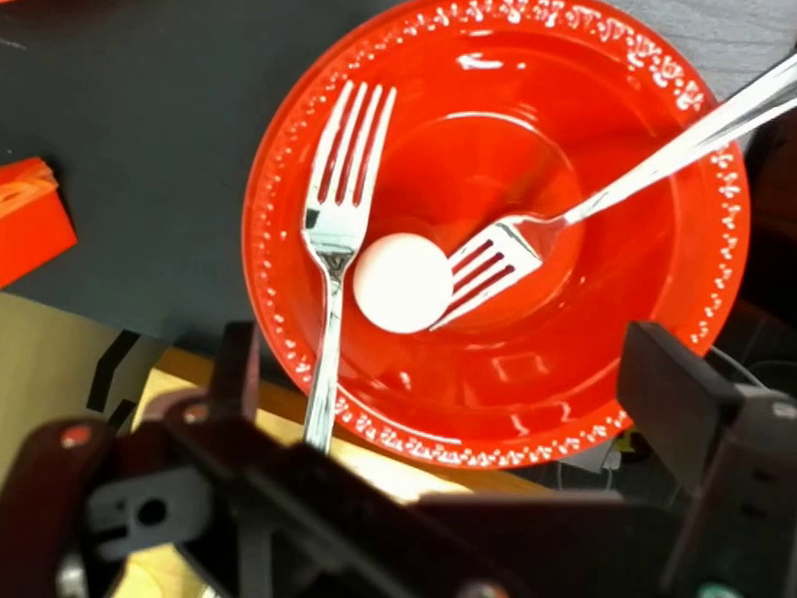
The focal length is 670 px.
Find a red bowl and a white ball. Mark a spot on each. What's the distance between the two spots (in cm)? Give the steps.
Red bowl: at (598, 121), depth ≈ 24.6 cm
White ball: at (404, 283), depth ≈ 26.7 cm
Offset in the image plane ≈ 9.0 cm
Depth offset = 26.7 - 24.6 = 2.1 cm
Straight-line distance = √(offset in the image plane² + depth offset²) = √(9.0² + 2.1²) = 9.2 cm
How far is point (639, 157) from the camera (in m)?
0.242
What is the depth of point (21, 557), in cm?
8.3
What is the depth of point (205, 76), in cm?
27.9
